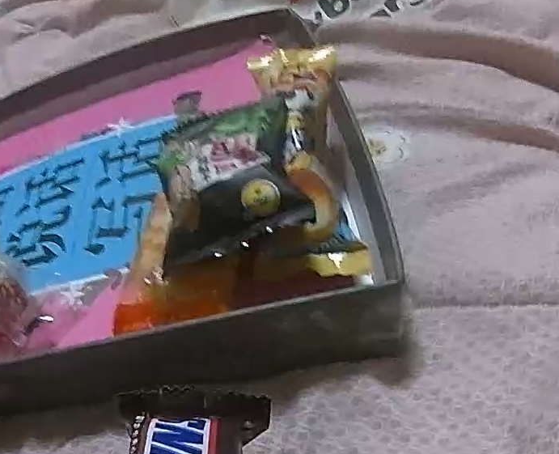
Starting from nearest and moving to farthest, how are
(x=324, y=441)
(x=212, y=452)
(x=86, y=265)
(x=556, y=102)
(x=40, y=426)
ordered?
(x=212, y=452) → (x=324, y=441) → (x=40, y=426) → (x=86, y=265) → (x=556, y=102)

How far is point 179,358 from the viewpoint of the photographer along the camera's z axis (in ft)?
0.481

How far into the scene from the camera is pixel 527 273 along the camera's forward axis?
15.3cm

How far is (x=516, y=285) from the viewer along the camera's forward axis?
0.151m

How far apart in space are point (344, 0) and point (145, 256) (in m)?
0.250

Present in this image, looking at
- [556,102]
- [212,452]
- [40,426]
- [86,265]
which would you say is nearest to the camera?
[212,452]

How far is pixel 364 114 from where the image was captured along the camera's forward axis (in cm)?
24.4

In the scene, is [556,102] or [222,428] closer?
[222,428]

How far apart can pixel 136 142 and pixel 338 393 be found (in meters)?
0.184

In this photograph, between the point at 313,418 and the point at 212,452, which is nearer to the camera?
the point at 212,452

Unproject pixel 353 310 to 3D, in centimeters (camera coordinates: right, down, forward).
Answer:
(2.1, 2.3, 14.0)

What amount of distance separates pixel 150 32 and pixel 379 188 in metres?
0.298

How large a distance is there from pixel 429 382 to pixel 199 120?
0.123m

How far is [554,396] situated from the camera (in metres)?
0.116

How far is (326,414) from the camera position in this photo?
14.1cm

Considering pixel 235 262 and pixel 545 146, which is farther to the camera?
pixel 545 146

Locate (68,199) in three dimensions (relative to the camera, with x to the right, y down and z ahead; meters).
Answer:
(-0.107, -0.018, 0.242)

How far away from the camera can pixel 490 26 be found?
0.263 metres

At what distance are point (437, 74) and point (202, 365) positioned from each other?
0.198 metres

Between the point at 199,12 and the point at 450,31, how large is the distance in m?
0.203

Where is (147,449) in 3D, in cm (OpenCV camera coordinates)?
(-3.1, 5.2, 10.5)

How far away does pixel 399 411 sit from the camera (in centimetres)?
13.5

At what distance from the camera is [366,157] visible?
6.87 inches
